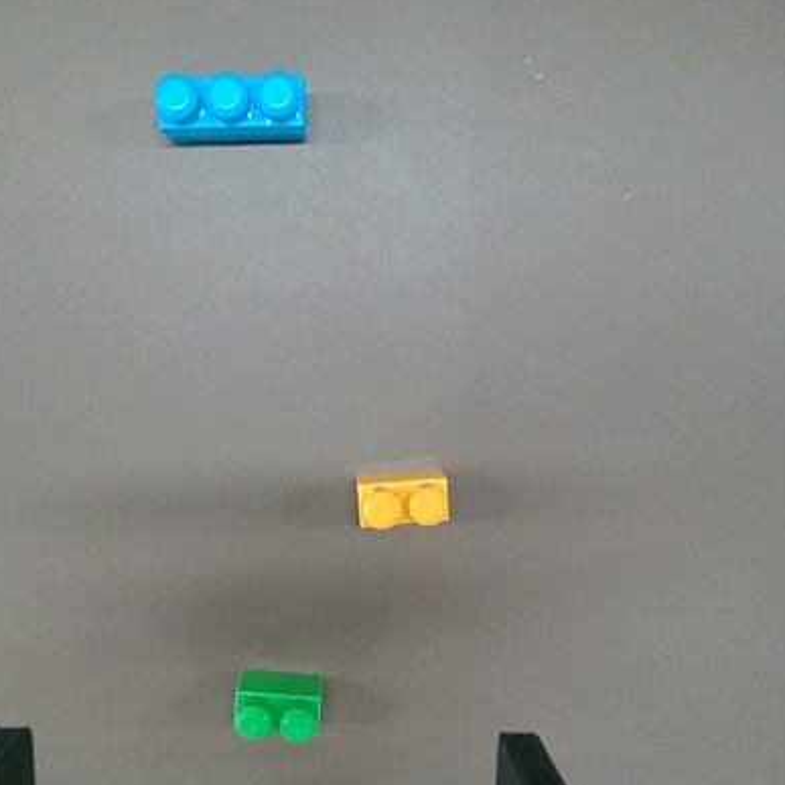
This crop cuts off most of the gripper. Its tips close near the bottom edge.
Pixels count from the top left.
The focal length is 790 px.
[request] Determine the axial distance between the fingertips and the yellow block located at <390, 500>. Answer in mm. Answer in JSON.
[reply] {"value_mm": 374}
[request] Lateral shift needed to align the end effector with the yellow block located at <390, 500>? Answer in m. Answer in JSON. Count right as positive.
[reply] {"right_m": 0.058}
